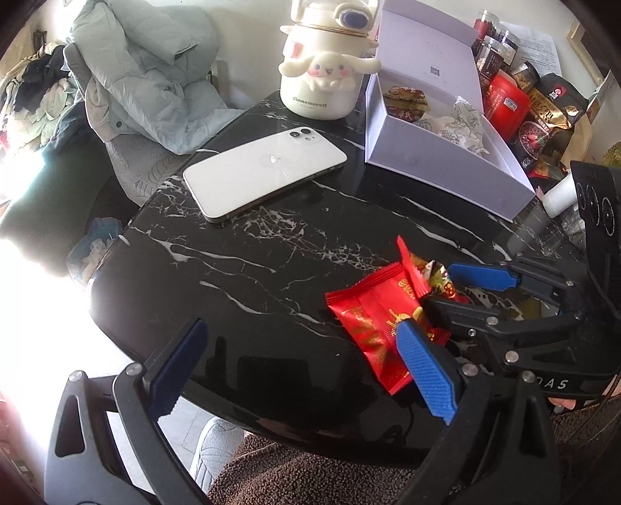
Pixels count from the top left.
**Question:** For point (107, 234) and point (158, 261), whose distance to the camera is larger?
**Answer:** Comparing how far point (107, 234) and point (158, 261) are from the camera, the farther is point (107, 234).

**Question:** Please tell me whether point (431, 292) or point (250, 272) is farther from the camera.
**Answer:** Ranking point (431, 292) and point (250, 272) by depth, the farther comes out as point (250, 272).

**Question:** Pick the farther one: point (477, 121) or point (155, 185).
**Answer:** Of point (477, 121) and point (155, 185), the camera is farther from point (155, 185).

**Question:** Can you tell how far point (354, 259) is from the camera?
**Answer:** The camera's distance to point (354, 259) comes out to 17.1 cm.

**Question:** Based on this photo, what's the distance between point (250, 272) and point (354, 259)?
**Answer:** The real-world distance between point (250, 272) and point (354, 259) is approximately 7.4 cm.

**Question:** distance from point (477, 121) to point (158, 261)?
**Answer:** In the real scene, point (477, 121) and point (158, 261) are separated by 43.0 cm, point to point.

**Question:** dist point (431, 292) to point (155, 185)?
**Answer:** Point (431, 292) and point (155, 185) are 65.7 cm apart.

